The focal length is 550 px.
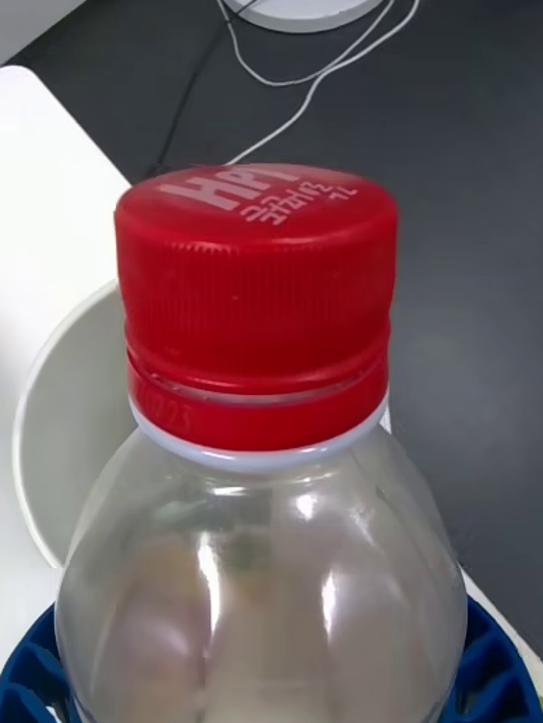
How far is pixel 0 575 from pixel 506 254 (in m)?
1.23

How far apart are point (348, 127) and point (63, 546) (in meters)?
1.38

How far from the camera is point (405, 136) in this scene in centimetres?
142.3

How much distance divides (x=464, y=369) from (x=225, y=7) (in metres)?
1.22

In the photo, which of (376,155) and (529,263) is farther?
(376,155)

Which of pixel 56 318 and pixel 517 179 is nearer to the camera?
pixel 56 318

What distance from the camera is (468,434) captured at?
1.19 meters

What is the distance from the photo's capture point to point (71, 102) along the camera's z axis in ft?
5.07

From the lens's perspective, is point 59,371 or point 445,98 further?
point 445,98

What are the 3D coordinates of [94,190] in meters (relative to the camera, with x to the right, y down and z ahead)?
(-0.193, -0.186, 0.606)

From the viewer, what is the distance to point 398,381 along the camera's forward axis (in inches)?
48.66

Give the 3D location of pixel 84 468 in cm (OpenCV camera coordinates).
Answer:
(-12.5, 7.1, 36.1)

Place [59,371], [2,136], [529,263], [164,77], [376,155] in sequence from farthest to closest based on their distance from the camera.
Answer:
[164,77]
[376,155]
[529,263]
[2,136]
[59,371]

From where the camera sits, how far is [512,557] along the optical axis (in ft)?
3.65

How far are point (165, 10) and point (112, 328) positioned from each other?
1614mm

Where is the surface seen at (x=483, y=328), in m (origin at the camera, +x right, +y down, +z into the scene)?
(0.484, -0.074, 1.262)

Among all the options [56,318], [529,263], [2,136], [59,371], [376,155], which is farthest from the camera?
[376,155]

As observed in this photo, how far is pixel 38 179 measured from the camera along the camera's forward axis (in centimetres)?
61.5

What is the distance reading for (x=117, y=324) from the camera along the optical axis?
1.124ft

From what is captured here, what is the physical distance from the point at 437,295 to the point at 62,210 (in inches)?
36.42

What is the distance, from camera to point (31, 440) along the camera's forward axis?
1.007 ft

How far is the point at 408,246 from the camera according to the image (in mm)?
1334

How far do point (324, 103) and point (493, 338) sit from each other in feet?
2.47
